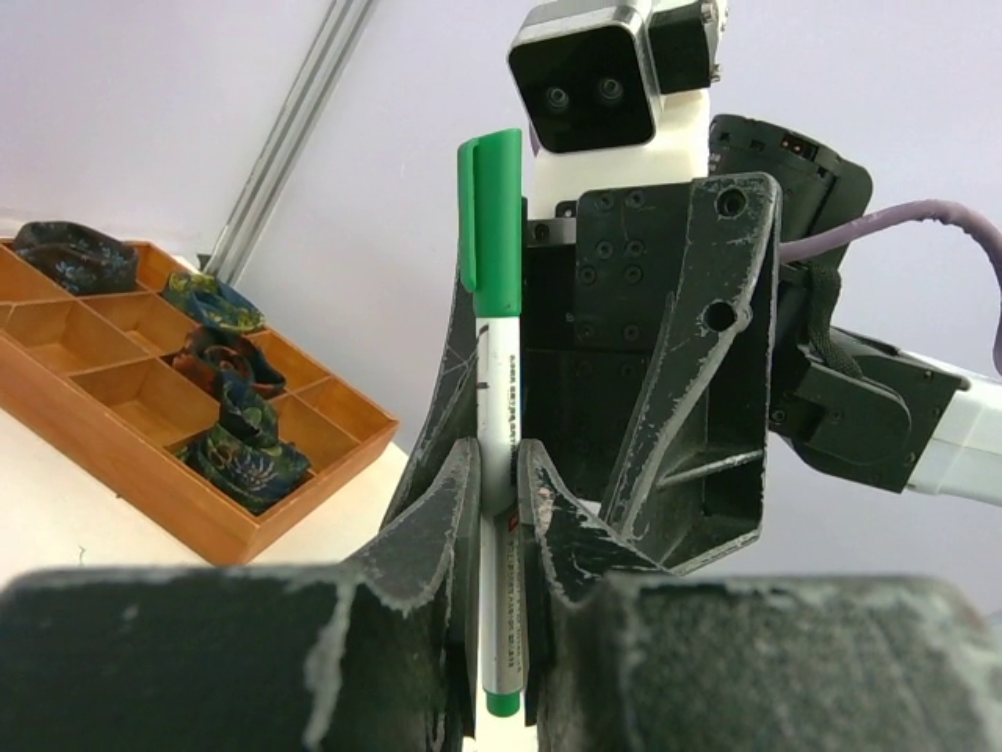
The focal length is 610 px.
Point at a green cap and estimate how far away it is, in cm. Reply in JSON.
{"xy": [489, 157], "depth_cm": 13.1}
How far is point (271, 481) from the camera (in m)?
0.439
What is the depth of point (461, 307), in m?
0.189
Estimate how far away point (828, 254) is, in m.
0.249
